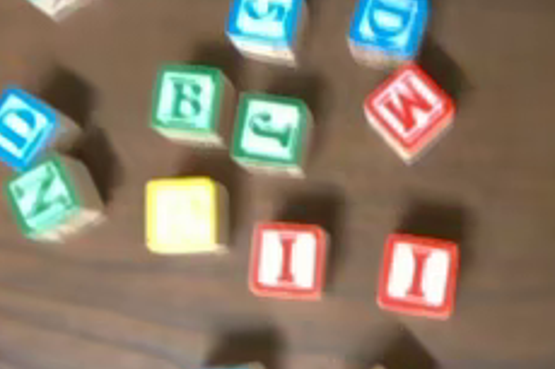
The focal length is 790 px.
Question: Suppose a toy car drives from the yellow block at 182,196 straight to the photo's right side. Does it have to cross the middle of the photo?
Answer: yes

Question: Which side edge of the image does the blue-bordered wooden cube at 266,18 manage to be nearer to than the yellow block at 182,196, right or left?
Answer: right

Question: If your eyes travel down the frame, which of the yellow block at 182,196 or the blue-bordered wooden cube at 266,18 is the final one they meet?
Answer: the yellow block

